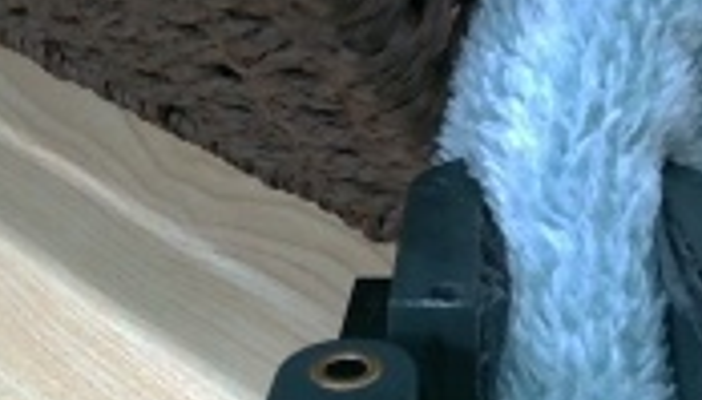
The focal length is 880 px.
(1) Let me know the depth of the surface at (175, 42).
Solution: 0.143 m.
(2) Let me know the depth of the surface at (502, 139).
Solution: 0.087 m.
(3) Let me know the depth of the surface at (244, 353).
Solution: 0.174 m.
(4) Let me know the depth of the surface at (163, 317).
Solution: 0.185 m.
